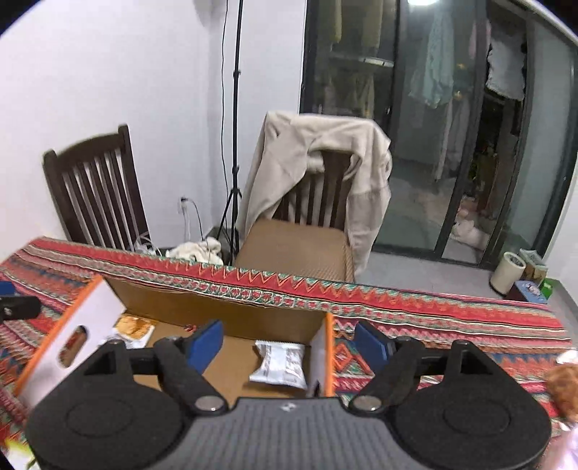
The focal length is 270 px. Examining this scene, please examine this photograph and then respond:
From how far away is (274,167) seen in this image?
0.96m

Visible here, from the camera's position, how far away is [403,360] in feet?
0.25

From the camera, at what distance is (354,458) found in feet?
0.13

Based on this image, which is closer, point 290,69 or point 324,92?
point 290,69

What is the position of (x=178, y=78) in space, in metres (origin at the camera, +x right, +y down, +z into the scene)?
(-0.574, -0.938, 1.063)

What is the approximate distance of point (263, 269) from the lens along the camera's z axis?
0.83m

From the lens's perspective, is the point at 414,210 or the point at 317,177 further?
the point at 414,210

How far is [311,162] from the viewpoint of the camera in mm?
947

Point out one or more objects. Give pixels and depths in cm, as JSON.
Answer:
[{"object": "orange packet", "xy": [134, 327], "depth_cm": 31.2}, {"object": "silver packet", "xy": [280, 365], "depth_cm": 27.7}, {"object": "tablecloth", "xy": [434, 311], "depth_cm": 39.2}]

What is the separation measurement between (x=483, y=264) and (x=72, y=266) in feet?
7.98

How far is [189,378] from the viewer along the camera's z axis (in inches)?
2.56

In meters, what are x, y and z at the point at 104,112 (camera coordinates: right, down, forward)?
(-0.665, -0.533, 0.679)

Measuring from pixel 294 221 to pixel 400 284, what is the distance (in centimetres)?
88.3

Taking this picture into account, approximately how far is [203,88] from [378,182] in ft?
4.01

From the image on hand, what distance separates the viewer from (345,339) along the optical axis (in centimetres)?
34.6

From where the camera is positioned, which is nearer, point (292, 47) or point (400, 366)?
point (400, 366)

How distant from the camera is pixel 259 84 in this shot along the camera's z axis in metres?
1.30

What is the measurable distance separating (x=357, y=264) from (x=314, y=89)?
1.15m
